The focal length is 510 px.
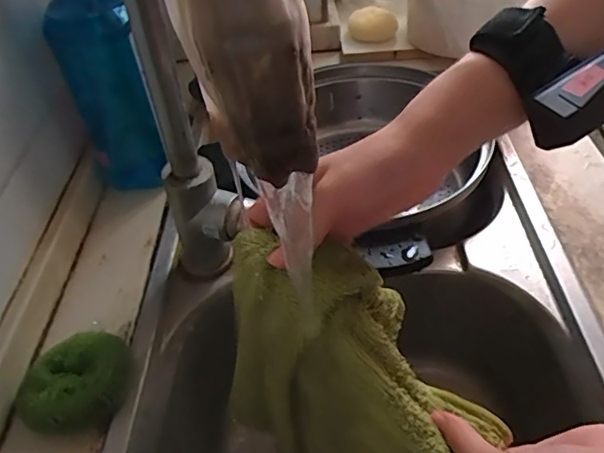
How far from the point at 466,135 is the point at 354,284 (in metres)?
0.114

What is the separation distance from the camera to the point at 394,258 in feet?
1.546

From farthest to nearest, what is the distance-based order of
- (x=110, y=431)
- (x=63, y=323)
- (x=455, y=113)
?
(x=63, y=323)
(x=110, y=431)
(x=455, y=113)

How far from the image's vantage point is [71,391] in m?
0.387

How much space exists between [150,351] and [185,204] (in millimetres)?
128

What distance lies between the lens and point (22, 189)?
19.08 inches

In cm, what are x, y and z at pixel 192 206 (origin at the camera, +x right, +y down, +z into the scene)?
(-9.4, -1.8, 43.7)

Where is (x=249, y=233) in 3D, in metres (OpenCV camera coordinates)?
(-0.033, 0.004, 0.319)

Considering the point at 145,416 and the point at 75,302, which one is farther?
the point at 75,302

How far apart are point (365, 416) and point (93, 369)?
0.723ft

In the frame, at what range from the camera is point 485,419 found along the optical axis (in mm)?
310

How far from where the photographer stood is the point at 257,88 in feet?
0.537

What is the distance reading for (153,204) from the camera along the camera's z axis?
1.865ft

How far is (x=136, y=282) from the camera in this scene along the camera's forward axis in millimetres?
497

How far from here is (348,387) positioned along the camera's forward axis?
303mm

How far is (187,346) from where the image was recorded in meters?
0.473

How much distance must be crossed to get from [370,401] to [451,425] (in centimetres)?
5.1

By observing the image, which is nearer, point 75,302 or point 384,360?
point 384,360

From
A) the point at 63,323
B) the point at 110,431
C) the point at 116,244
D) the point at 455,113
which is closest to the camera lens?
the point at 455,113

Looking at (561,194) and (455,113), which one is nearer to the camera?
(455,113)

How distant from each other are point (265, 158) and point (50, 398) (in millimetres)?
305

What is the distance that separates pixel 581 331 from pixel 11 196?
20.48 inches

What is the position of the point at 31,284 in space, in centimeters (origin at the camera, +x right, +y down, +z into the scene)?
(-23.6, 5.0, 44.7)
